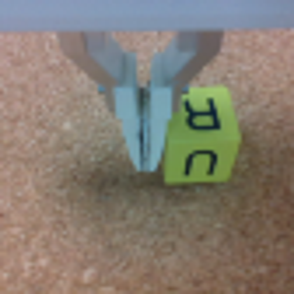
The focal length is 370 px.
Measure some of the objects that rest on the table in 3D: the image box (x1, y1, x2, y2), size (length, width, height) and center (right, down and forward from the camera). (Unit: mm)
1. yellow-green letter cube: [164, 88, 242, 186]; [36, 30, 43]; [26, -4, 184] mm

